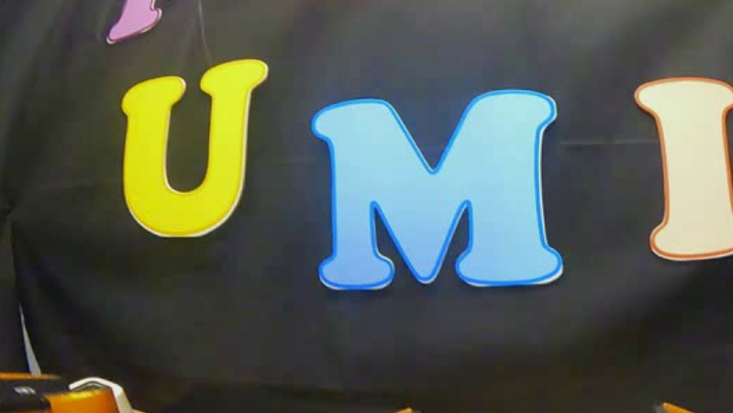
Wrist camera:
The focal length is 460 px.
**How far away from the viewer does pixel (446, 90) sit, in cm?**
about 59.7 cm

**Of pixel (266, 215) and pixel (606, 64), is the latter farther from the camera? Write 1 for yes and 0 for no.**
0

**Tell me if pixel (456, 122) is farther away than pixel (212, 395). Write 1 for yes and 0 for no.**
0

**Give me the depth of pixel (433, 72). Use cm.**
about 60.4 cm

